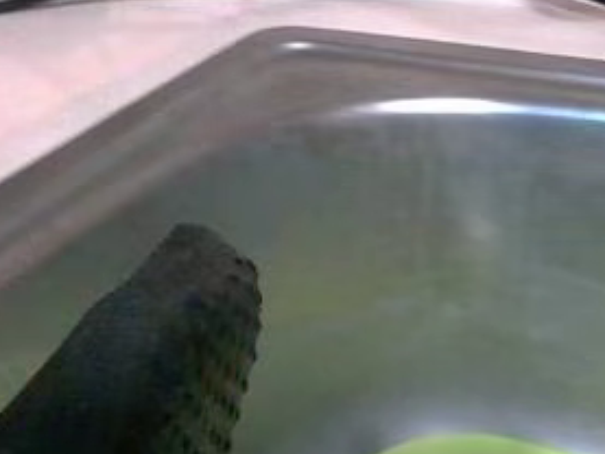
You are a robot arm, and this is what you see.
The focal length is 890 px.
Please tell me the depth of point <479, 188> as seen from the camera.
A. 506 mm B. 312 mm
B. 312 mm
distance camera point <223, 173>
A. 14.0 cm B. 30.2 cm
B. 30.2 cm
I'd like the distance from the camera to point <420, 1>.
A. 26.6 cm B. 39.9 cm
B. 39.9 cm
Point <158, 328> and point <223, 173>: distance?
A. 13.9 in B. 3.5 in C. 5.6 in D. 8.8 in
D. 8.8 in
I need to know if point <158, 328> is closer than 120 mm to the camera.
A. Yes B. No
A. Yes
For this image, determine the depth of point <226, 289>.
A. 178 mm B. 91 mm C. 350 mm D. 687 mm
B. 91 mm
